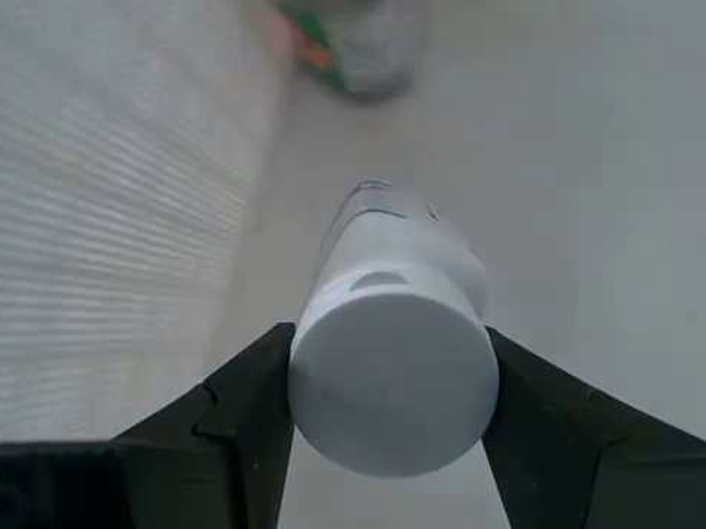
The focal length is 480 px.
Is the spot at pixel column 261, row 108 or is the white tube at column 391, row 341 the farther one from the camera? spot at pixel column 261, row 108
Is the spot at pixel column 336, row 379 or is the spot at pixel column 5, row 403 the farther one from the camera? spot at pixel column 5, row 403
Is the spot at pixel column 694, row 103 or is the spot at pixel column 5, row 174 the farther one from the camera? spot at pixel column 694, row 103
